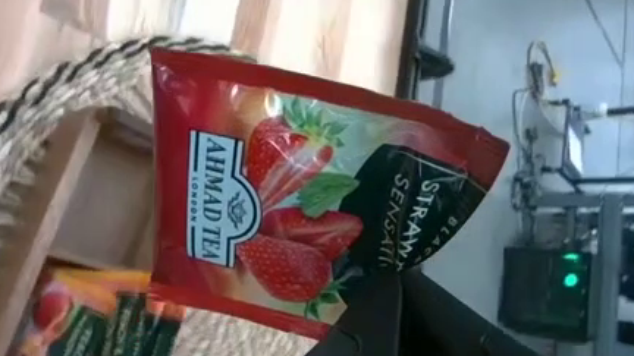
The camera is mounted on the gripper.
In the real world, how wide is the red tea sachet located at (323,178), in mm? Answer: Approximately 64 mm.
